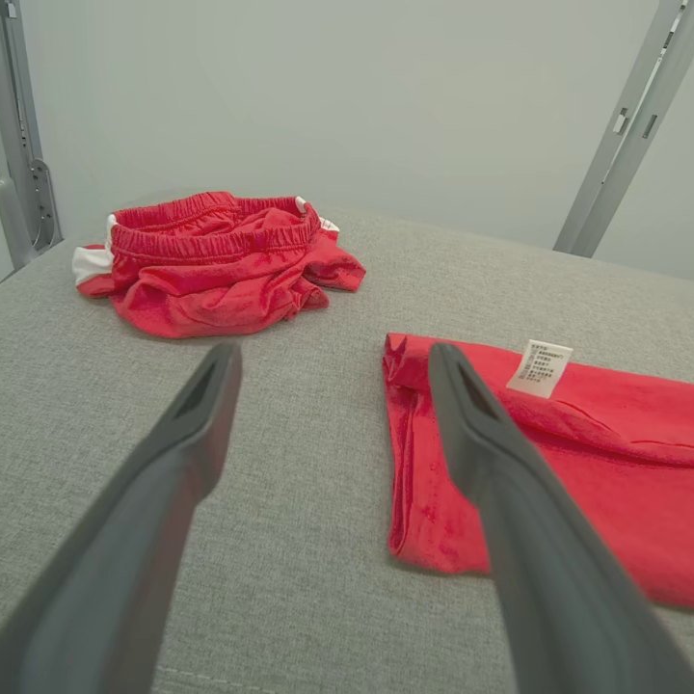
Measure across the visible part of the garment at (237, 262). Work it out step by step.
Actual span ≈ 20.3 cm
Edges: (73, 272), (351, 256)
Apparent span = √((351 - 73)² + (272 - 256)²) = 278 px
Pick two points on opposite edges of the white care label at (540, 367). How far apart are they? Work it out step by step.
Actual span ≈ 2.9 cm
Edges: (528, 392), (552, 344)
Apparent span = √((552 - 528)² + (392 - 344)²) = 54 px
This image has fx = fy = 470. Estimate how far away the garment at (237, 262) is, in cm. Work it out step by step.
Depth = focal length × actual span / apparent span = 470 × 20.3 / 278 = 34.3 cm
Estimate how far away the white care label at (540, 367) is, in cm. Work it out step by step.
Depth = focal length × actual span / apparent span = 470 × 2.9 / 54 = 25.2 cm
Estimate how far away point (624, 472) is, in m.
0.255
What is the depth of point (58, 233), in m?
0.976
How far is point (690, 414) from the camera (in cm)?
29.5
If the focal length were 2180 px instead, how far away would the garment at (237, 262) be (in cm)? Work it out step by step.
Depth = focal length × actual span / apparent span = 2180 × 20.3 / 278 = 159.2 cm
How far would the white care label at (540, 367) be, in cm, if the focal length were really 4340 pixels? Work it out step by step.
Depth = focal length × actual span / apparent span = 4340 × 2.9 / 54 = 233.1 cm
